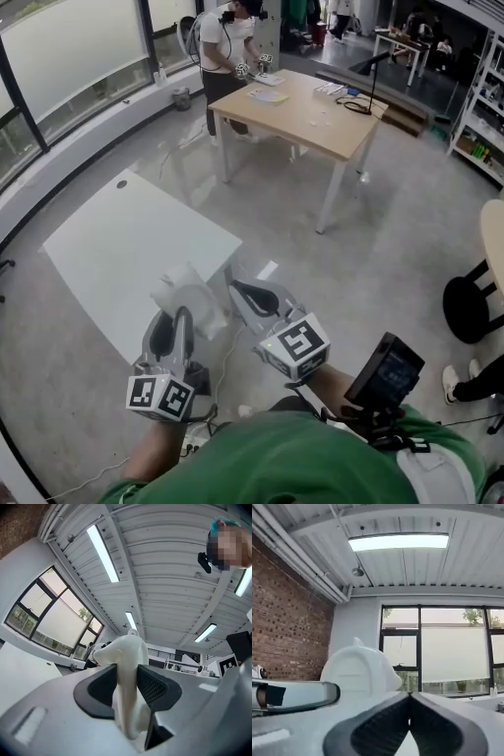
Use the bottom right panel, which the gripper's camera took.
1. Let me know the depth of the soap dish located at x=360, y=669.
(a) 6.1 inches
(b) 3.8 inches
(a)
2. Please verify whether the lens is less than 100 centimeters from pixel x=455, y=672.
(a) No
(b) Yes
(a)
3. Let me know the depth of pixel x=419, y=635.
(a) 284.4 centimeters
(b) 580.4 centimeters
(a)
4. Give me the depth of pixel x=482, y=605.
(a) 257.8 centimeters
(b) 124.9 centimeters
(a)
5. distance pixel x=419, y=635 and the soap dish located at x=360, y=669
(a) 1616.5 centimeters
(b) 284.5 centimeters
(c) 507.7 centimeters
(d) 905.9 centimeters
(b)
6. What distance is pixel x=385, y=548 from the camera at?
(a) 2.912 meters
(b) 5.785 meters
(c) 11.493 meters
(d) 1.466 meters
(d)
